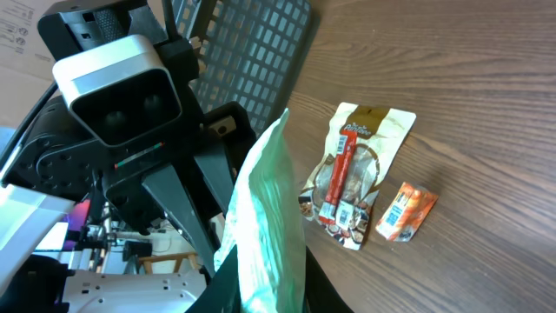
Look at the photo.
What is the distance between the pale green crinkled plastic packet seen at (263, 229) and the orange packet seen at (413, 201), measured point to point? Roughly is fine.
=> 32 cm
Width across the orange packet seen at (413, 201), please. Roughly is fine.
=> 8 cm
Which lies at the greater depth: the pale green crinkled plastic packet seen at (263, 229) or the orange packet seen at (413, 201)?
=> the orange packet
